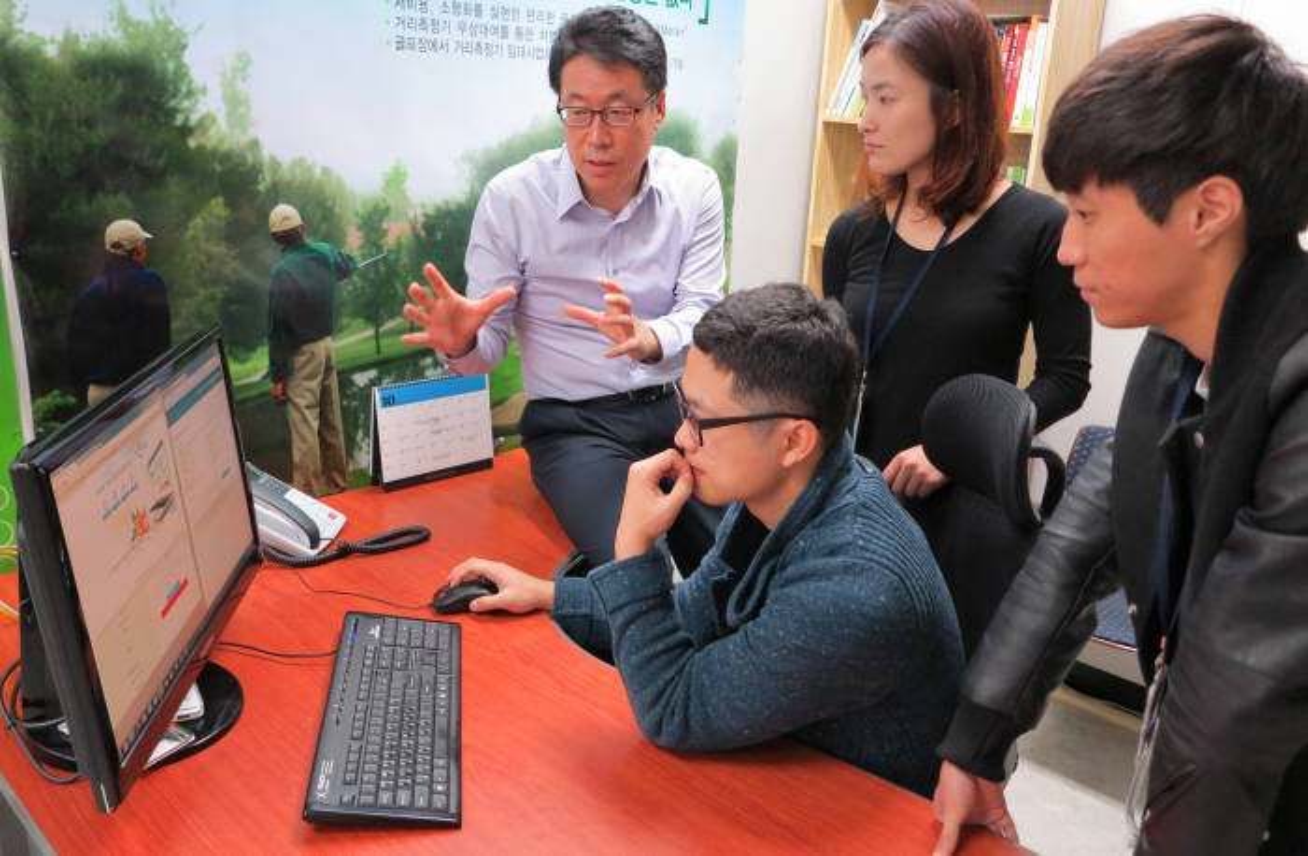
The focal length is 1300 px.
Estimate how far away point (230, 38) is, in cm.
192.3
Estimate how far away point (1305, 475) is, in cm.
104.4
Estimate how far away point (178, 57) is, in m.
1.865
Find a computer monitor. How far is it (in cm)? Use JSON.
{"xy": [133, 561], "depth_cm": 120.2}
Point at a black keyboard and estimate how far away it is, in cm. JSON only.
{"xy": [391, 726], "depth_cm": 133.1}
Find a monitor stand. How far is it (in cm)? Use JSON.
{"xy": [202, 727], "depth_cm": 134.5}
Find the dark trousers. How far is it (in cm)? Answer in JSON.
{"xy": [600, 471], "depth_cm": 192.3}
